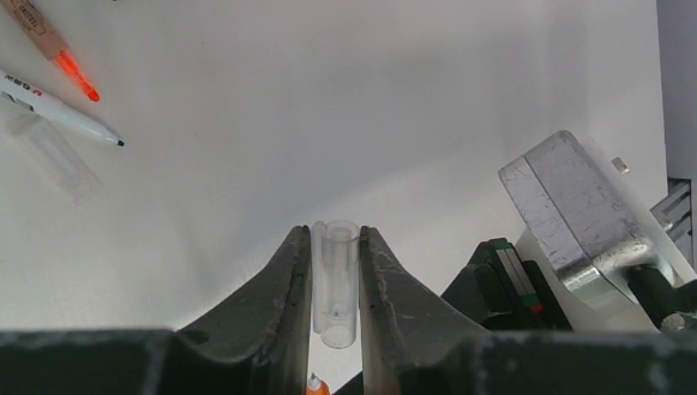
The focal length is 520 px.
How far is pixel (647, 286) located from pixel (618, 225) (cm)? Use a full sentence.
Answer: The distance separating pixel (647, 286) and pixel (618, 225) is roughly 1.6 centimeters.
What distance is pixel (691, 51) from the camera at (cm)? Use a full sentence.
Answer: Looking through the camera, pixel (691, 51) is about 66.0 centimeters away.
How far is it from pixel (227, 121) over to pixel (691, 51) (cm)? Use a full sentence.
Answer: distance from pixel (227, 121) to pixel (691, 51) is roughly 65.0 centimeters
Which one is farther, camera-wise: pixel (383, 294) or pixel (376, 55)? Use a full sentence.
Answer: Of pixel (383, 294) and pixel (376, 55), the one with the larger depth is pixel (376, 55).
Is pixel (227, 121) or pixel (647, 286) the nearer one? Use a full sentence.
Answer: Pixel (227, 121) and pixel (647, 286) differ in depth, and the closer of them is pixel (647, 286).
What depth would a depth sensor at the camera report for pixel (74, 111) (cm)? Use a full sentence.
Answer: The depth of pixel (74, 111) is 23.3 centimeters.
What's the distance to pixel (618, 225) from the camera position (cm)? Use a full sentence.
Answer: The z-distance from the camera to pixel (618, 225) is 12.7 centimeters.
